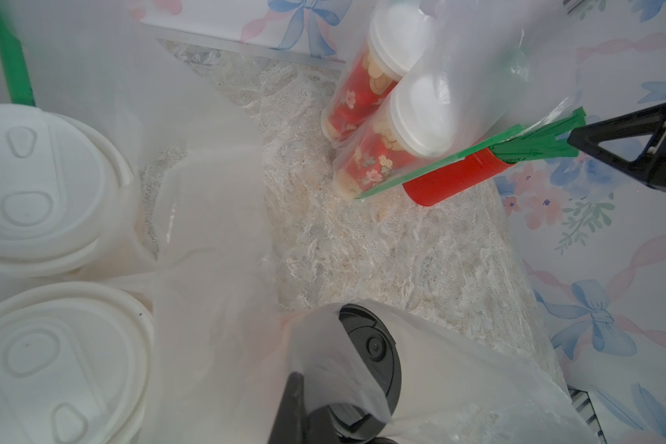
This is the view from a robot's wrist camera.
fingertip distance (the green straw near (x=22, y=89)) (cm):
21
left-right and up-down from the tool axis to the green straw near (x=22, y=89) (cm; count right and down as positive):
(-16, -9)
